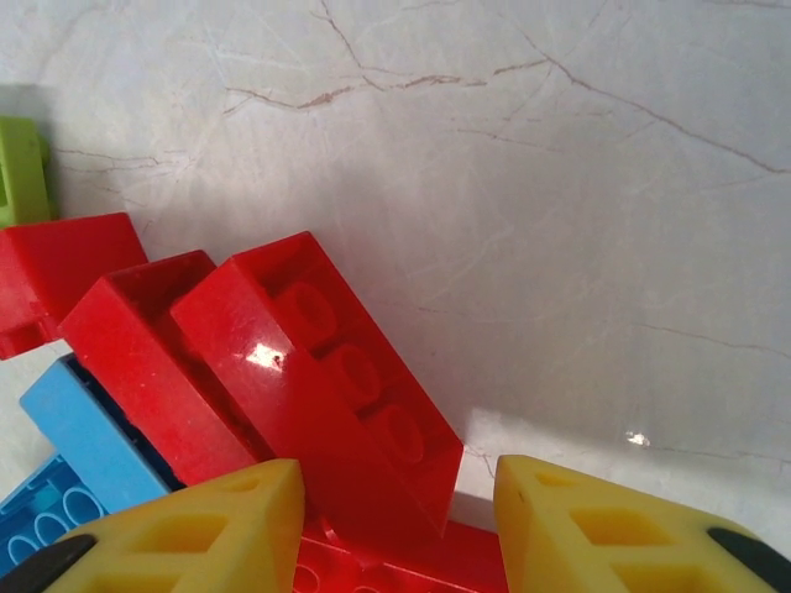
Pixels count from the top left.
left/right shift for the tilted red studded plastic brick at (315, 371) ... left 1.4 cm
sensor-to-tilted red studded plastic brick at (315, 371) distance ... 8.5 cm
the tilted red studded plastic brick at (315, 371) vertical displacement from gripper boresight, wrist camera ... up 2.3 cm
